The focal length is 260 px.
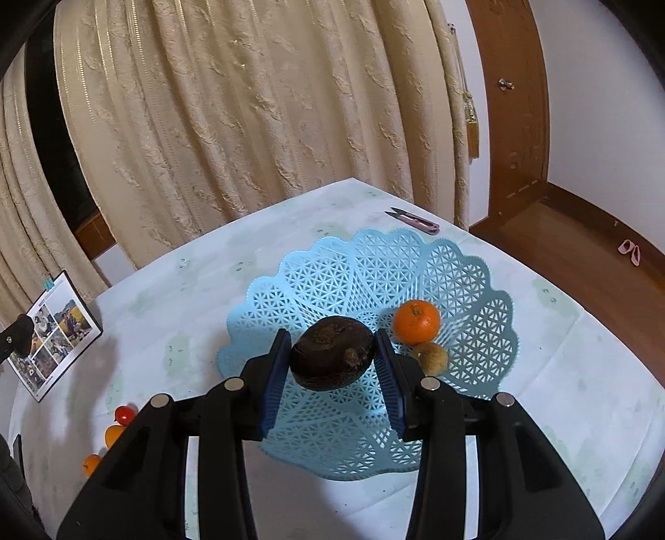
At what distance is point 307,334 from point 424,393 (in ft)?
0.200

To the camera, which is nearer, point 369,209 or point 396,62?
point 369,209

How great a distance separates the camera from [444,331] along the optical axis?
19.2cm

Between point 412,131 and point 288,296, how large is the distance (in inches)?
29.91

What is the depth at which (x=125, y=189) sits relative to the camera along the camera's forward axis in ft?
1.642

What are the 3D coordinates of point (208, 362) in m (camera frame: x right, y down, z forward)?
(-0.129, 0.096, 0.238)

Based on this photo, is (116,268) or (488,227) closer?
(116,268)

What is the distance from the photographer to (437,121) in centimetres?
68.1

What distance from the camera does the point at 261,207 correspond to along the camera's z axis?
2.441ft

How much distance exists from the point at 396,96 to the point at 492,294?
71.6cm

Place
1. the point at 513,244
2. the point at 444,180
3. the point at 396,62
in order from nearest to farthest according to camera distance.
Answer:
the point at 396,62
the point at 444,180
the point at 513,244

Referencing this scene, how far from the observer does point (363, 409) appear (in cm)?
16.8

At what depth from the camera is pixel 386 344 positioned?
0.332 feet

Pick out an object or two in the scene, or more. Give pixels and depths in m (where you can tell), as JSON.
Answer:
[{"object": "desk", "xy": [582, 374]}, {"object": "orange mandarin", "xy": [417, 322], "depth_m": 0.181}, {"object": "small brown fruit", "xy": [431, 357], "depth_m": 0.163}, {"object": "pale blue basket", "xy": [366, 270], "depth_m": 0.254}, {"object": "dark brown fruit", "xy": [331, 358], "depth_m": 0.102}]

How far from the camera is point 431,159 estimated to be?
75.8 cm

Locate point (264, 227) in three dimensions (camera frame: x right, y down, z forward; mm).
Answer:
(-115, -79, 442)

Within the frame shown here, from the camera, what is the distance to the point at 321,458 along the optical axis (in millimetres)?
113

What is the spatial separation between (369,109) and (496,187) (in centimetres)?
104.9
